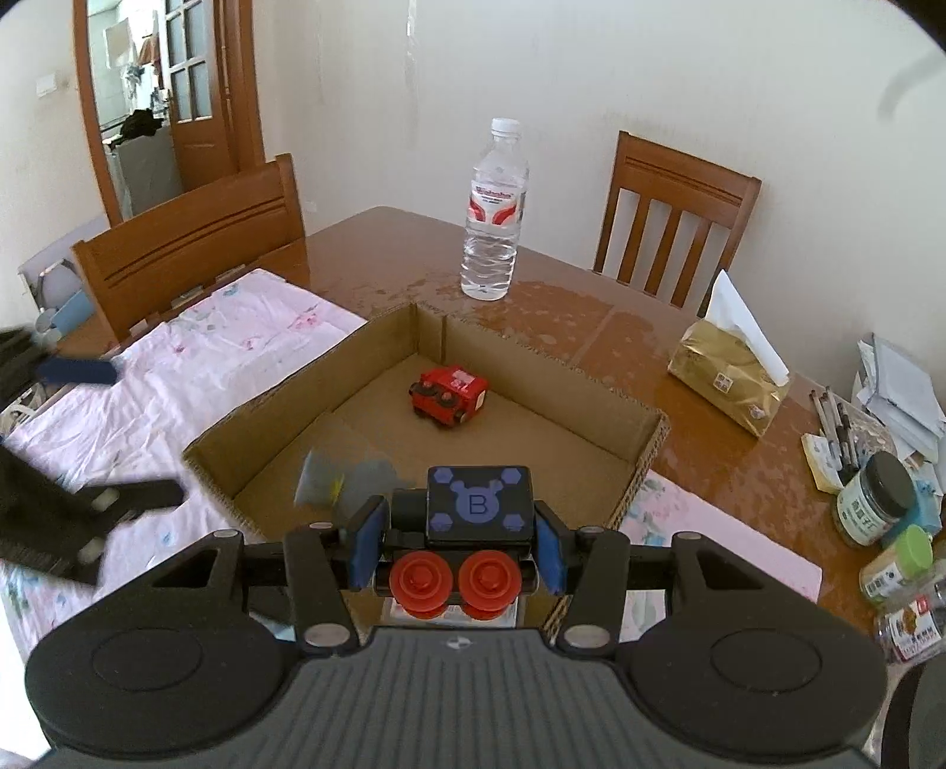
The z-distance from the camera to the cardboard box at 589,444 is 36 cm.
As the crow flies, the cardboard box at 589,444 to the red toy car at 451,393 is 12 cm.
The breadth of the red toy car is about 6 cm.
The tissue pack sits 40 cm from the camera.
